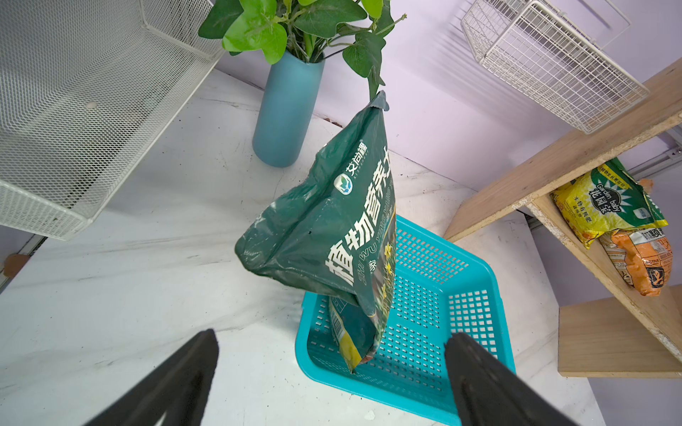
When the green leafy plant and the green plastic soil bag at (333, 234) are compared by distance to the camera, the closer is the green plastic soil bag.
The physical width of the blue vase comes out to 8 centimetres.
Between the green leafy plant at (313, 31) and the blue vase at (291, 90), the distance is 15 centimetres.
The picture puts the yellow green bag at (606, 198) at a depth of 38 centimetres.
